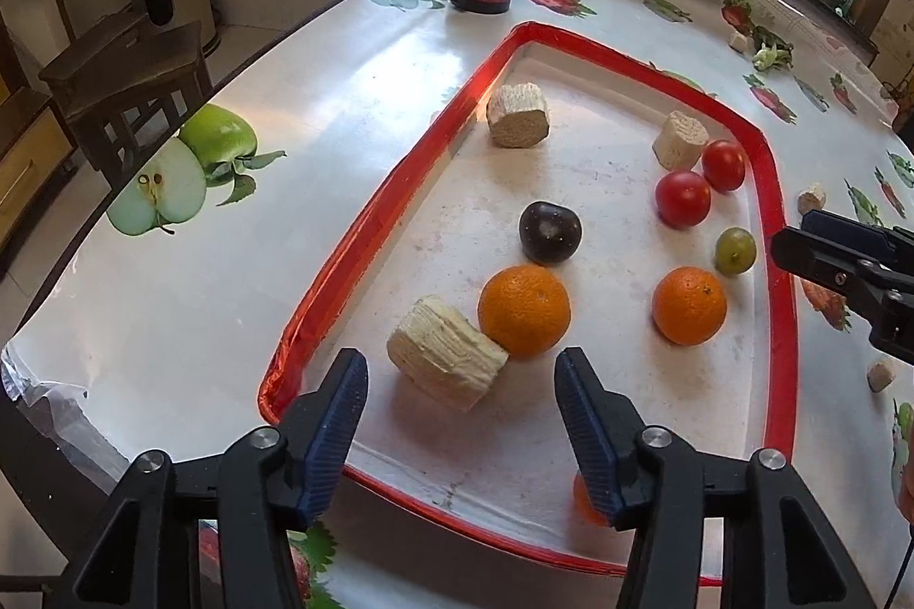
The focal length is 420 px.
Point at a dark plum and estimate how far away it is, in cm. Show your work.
Location: (550, 233)
Edge pixels: (519, 225), (579, 244)
Apparent size = √((579 − 519)² + (244 − 225)²) = 63 px
Physical size ≈ 2.8 cm
Depth = focal length × physical size ÷ apparent size = 420 × 2.8 ÷ 63 = 18.7 cm
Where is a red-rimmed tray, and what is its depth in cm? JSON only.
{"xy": [373, 213], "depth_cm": 15.7}
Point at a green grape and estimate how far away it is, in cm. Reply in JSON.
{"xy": [735, 250], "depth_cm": 18.7}
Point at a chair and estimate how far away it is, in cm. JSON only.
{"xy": [124, 78], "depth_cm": 69.0}
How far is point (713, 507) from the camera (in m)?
0.061
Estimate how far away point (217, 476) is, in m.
0.067
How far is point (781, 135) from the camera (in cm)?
31.2
